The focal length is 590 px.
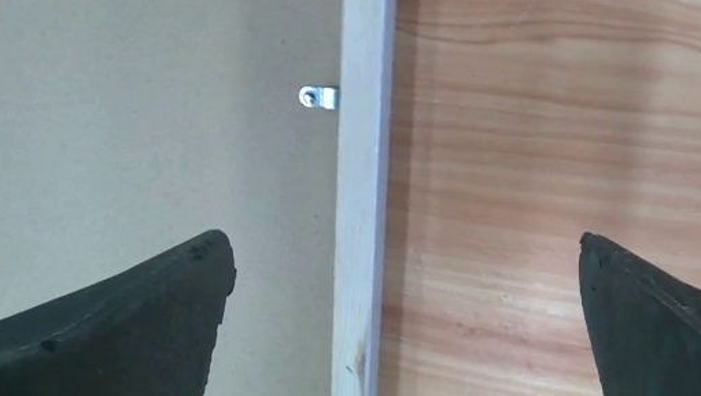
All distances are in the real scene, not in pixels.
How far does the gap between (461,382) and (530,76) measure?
0.132 metres

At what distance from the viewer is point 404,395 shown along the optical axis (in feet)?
0.845

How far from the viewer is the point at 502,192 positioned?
228 millimetres

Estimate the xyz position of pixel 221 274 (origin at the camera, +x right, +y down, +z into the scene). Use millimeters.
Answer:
(-30, 18, 145)

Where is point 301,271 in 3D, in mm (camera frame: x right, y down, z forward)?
(-19, 31, 252)

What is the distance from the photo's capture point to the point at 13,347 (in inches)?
3.32

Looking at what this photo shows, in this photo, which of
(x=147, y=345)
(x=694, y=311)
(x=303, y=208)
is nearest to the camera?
(x=694, y=311)

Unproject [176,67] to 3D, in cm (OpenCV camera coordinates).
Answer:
(-6.9, -5.3, 24.5)

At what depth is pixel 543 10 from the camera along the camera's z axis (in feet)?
0.685

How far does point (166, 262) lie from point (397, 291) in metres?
0.138

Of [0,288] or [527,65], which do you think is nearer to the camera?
[527,65]

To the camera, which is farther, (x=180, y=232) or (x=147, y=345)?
(x=180, y=232)

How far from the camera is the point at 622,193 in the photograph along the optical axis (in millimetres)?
217

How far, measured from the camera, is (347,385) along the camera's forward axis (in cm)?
25.5

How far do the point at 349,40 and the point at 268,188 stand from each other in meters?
0.069

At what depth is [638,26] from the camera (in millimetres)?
201

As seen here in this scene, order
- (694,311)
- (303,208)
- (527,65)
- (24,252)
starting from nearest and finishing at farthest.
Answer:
(694,311) < (527,65) < (303,208) < (24,252)

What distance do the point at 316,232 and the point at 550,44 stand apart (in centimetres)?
11.9

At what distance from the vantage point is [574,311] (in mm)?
232

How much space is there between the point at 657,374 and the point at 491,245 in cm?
14.1

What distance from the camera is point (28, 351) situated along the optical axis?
0.271 feet

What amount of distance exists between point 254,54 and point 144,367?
6.06 inches
